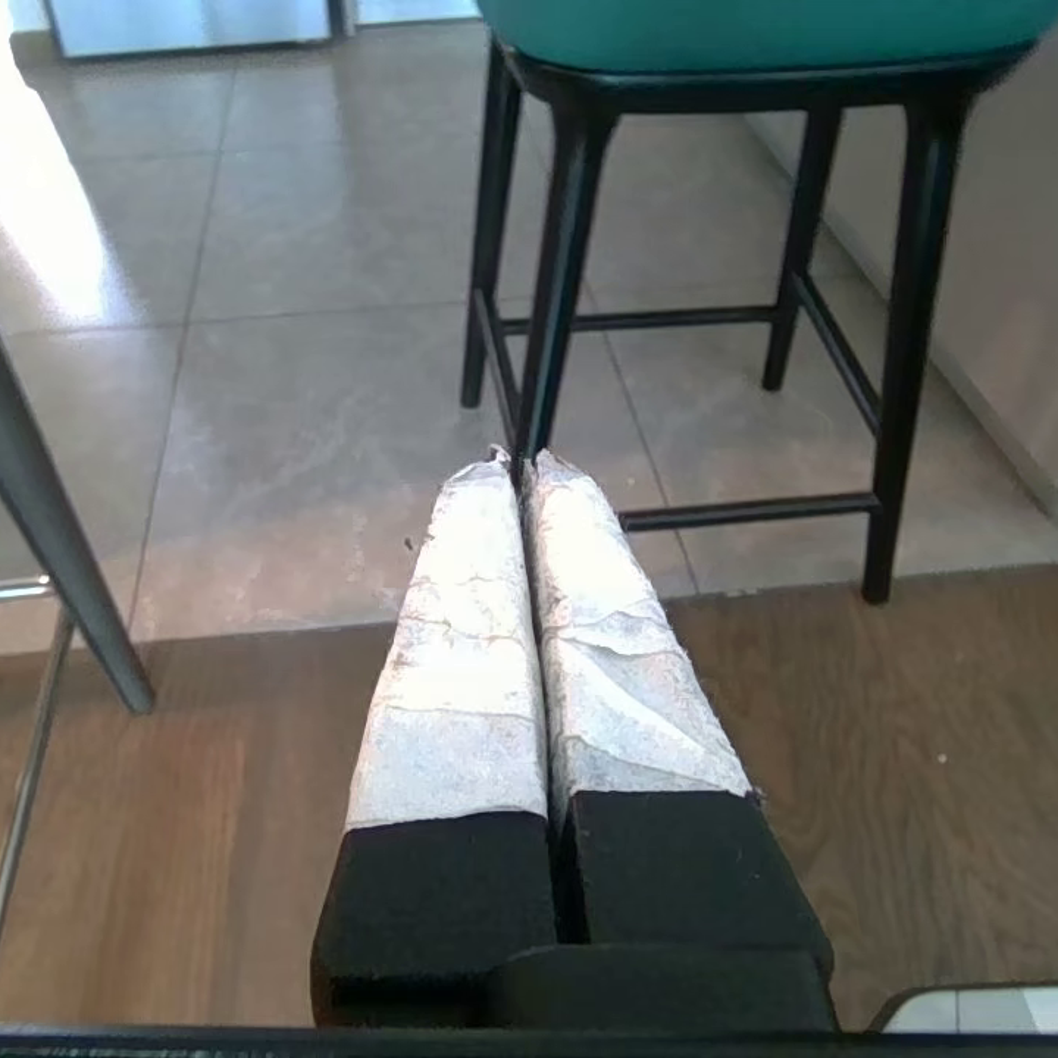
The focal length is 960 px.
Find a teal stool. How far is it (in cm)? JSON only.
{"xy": [610, 56], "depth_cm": 61.0}
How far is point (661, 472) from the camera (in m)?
1.168
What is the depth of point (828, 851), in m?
0.827
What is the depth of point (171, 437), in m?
1.252
